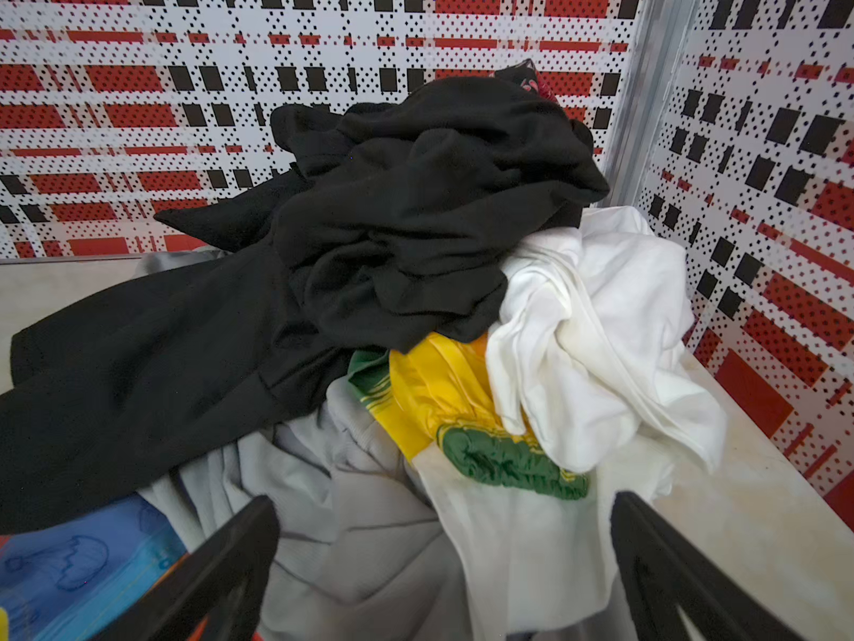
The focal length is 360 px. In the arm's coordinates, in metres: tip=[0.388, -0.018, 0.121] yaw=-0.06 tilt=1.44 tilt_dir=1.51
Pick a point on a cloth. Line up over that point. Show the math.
Cloth: at (586, 348)
Where the gripper would land: (441, 624)
Gap right in the image ~ 0.062 m
Gap up in the image ~ 0.071 m
Image right, in the arm's axes = (cos(yaw), sin(yaw)) = (cos(-0.06), sin(-0.06)) = (0.998, -0.060)
Image up, in the arm's axes = (-sin(yaw), cos(yaw)) = (0.060, 0.998)
Move = gap right * image right + gap up * image up = 0.062 * (0.998, -0.060) + 0.071 * (0.060, 0.998) = (0.066, 0.067) m
Target = tip + move = (0.388, -0.018) + (0.066, 0.067) = (0.454, 0.049) m
Distance to move = sqrt(0.066**2 + 0.067**2) = 0.094 m
Lined up before the move (within 0.02 m)? 0.094 >= 0.02, so no
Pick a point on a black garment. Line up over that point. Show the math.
Black garment: at (202, 352)
Where the gripper would land: (441, 624)
Gap right in the image ~ -0.129 m
Gap up in the image ~ 0.099 m
Image right, in the arm's axes = (cos(yaw), sin(yaw)) = (cos(-0.06), sin(-0.06)) = (0.998, -0.060)
Image up, in the arm's axes = (-sin(yaw), cos(yaw)) = (0.060, 0.998)
Move = gap right * image right + gap up * image up = -0.129 * (0.998, -0.060) + 0.099 * (0.060, 0.998) = (-0.123, 0.107) m
Target = tip + move = (0.388, -0.018) + (-0.123, 0.107) = (0.265, 0.089) m
Distance to move = sqrt((-0.123)**2 + 0.107**2) = 0.163 m
Lined up before the move (within 0.02 m)? 0.163 >= 0.02, so no
